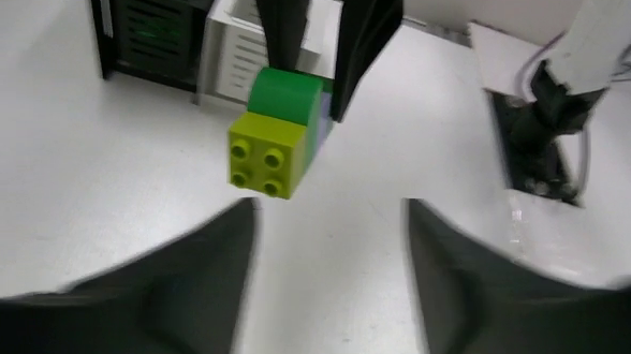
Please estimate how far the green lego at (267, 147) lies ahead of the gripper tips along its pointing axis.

Estimated 4.2 cm.

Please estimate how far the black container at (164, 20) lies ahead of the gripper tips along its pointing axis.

Estimated 28.2 cm.

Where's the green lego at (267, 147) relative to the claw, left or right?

Left, as far as I can tell.

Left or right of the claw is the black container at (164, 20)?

I'd say left.

